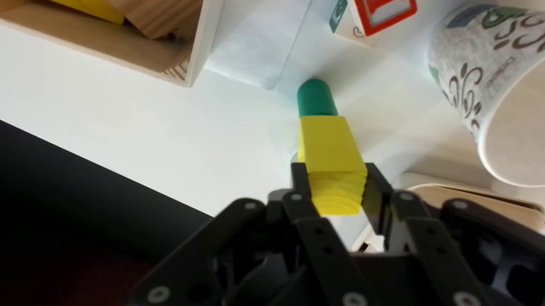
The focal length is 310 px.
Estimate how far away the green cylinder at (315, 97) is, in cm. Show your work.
Physical size ≈ 2.8 cm
Opposite edges: (297, 98), (332, 97)
Apparent size = √((332 - 297)² + (98 - 97)²) = 35 px
Distance from the camera = focal length · physical size / apparent size = 310 · 2.8 / 35 = 24.8 cm
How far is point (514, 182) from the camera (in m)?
0.173
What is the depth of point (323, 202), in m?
0.164
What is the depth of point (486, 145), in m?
0.161
